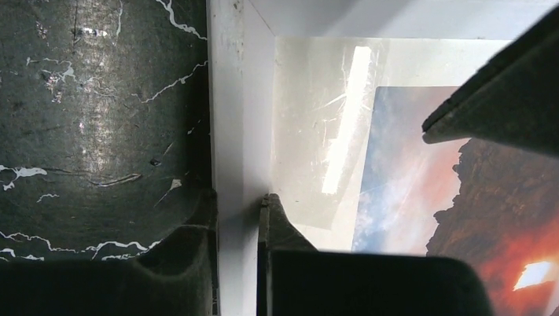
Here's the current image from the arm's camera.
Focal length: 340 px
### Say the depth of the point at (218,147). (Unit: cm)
I'd say 12.2 centimeters.

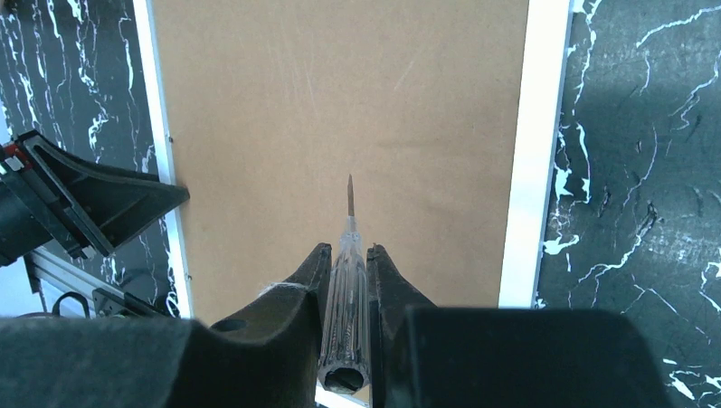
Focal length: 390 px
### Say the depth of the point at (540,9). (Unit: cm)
I'd say 18.4 centimeters.

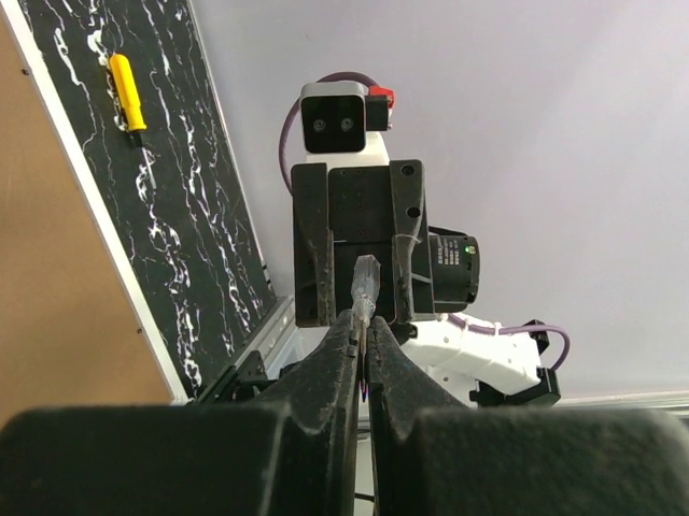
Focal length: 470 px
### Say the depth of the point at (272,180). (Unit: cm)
I'd say 85.1 centimeters.

